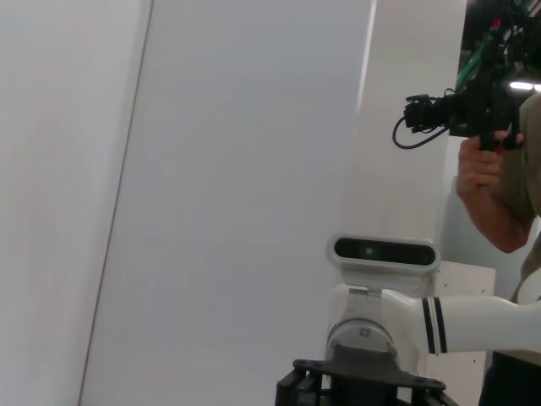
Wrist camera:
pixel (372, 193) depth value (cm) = 189.2
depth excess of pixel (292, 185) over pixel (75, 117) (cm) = 11.7
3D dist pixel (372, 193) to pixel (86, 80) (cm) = 131.2
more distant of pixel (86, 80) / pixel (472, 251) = pixel (472, 251)
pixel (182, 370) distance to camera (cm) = 84.1
